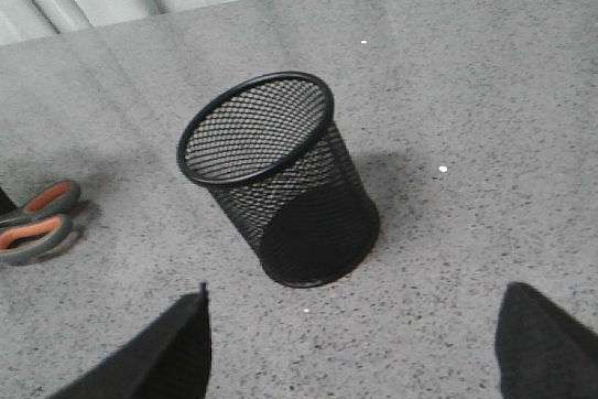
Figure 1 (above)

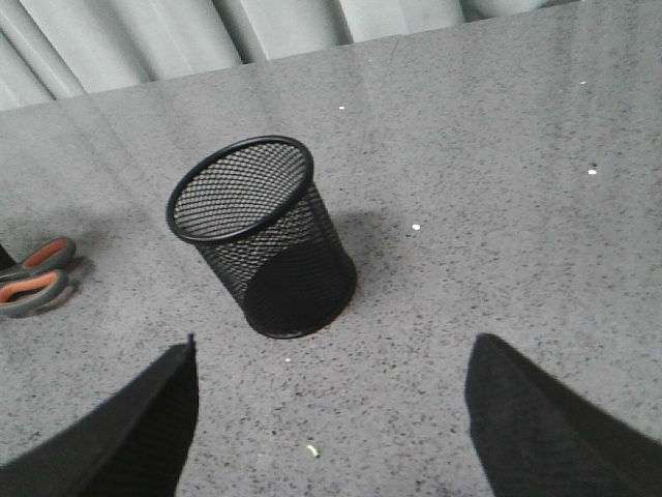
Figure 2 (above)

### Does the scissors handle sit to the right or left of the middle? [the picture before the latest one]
Left

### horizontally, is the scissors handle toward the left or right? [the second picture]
Left

